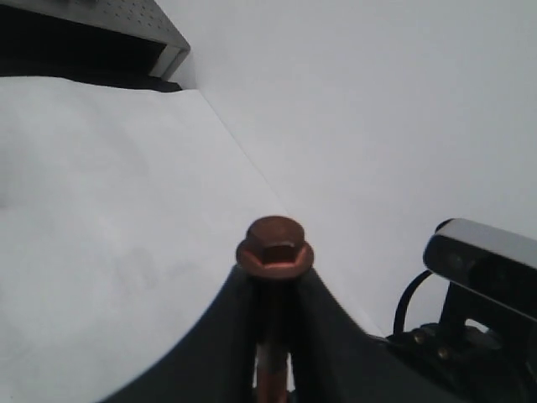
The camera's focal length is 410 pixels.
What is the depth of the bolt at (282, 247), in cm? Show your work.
True size ~ 1.9 cm
Edges: (238, 247), (310, 247)
Size in the image = 310 - 238 = 72 px
Distance = focal length * true size / size in the image = 410 * 1.9 / 72 = 10.8 cm
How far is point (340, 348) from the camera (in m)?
0.075
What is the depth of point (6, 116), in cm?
41.6
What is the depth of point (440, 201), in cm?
59.6
